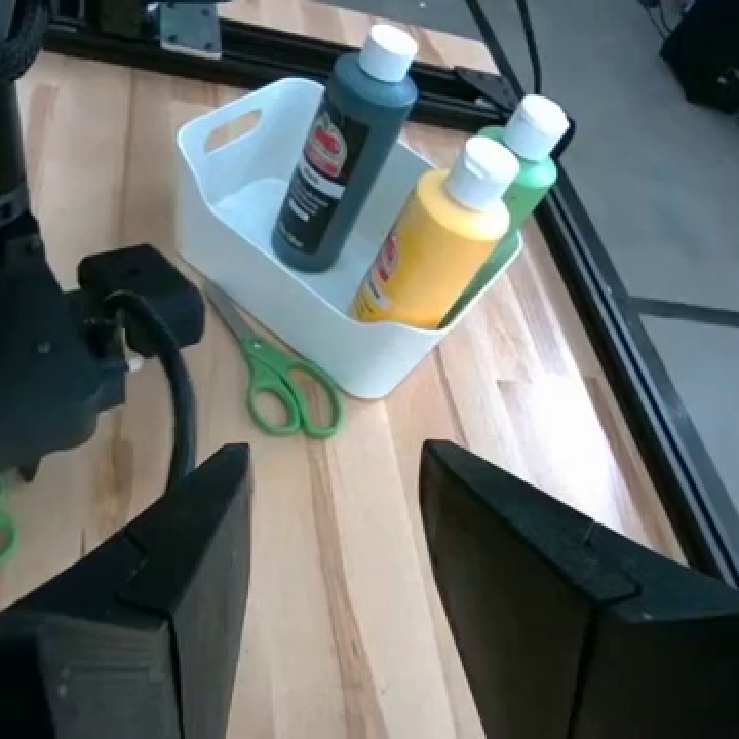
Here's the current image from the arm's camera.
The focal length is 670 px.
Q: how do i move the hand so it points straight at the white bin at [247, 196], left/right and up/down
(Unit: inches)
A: left: 1.5 and up: 0.1
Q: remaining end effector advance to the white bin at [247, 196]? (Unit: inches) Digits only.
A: 15.8
